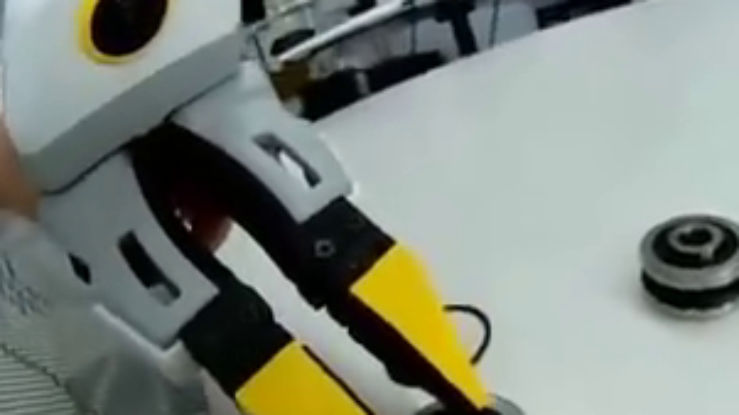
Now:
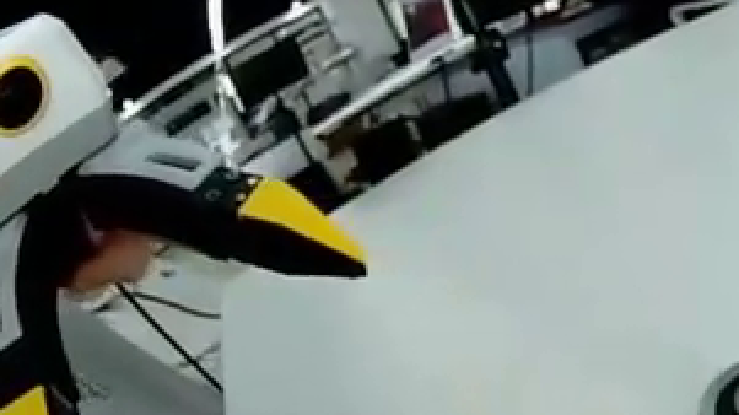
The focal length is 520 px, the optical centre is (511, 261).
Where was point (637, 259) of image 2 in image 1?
[585, 163]
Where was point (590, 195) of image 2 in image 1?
[545, 119]
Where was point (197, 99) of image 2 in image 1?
hidden
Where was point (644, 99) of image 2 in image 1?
[600, 54]
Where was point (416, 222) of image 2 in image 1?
[379, 136]
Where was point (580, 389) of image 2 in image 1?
[533, 247]
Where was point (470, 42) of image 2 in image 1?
out of view
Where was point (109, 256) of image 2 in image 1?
moved
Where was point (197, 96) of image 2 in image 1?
hidden
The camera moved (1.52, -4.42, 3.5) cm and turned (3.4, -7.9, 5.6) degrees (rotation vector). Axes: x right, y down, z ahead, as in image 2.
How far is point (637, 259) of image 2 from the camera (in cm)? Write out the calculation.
Match in image 1: (585, 163)
Lens distortion: small
Without the rotation = (585, 163) rotated by (-3.4, 7.9, -5.6) degrees = (650, 182)
Shift in y = 182 − 259 = -77 px
Pixels from centre = 182 − 261 = -79 px
Depth = (focal length × move down − pixels from centre × move ahead) ÷ shift = (520 × (-4.42) − (-79) × 3.5) ÷ (-77) = (-2298.4 − (-276.5)) ÷ (-77) = -2021.9 ÷ (-77) = 26.3 cm
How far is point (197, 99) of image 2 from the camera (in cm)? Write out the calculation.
Match in image 1: hidden, so can't triangulate
Depth ≈ 327.4 cm
